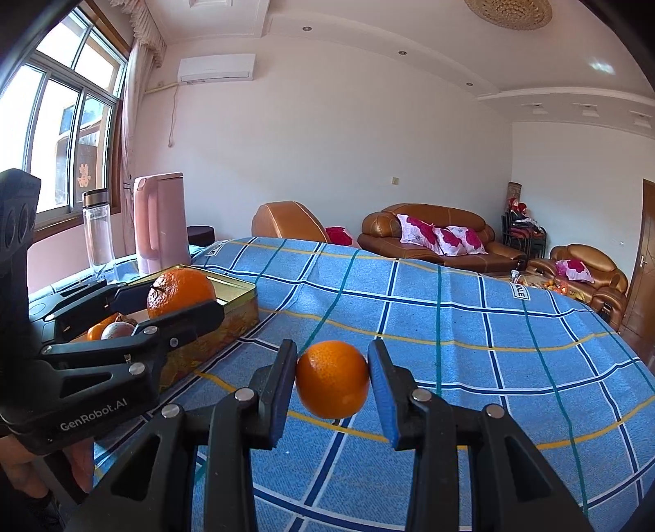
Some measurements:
**Which one is farther, camera-wise: point (333, 271) or point (394, 206)?**
Farther: point (394, 206)

**Is point (475, 138) more distant from the camera than 700 centimetres?**
no

**At what distance from the camera does point (274, 346) appear?**
Approximately 28.2 centimetres.

**For this image, determine the depth of point (516, 119).**
Its depth is about 278.4 centimetres.

**Work out how far point (424, 318) is from the camera's viewpoint.**
Point (424, 318) sits about 34.1 centimetres away.

